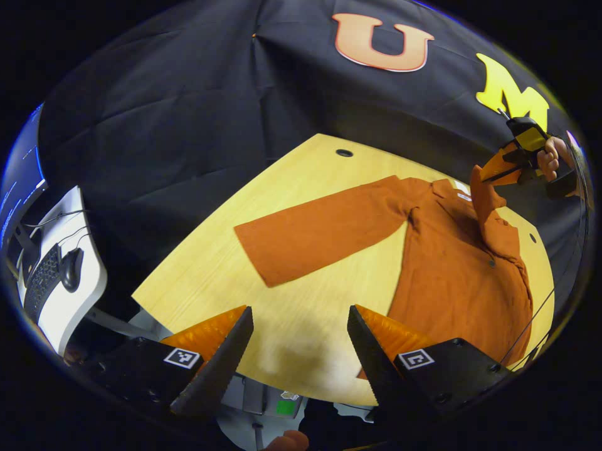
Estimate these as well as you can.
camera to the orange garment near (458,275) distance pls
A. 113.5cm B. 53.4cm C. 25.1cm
C. 25.1cm
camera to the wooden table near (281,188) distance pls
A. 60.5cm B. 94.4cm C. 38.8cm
C. 38.8cm
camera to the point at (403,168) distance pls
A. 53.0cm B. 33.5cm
A. 53.0cm
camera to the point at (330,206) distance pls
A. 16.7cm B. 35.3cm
B. 35.3cm
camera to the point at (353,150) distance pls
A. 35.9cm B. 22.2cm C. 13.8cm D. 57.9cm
D. 57.9cm
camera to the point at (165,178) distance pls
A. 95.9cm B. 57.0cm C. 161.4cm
B. 57.0cm
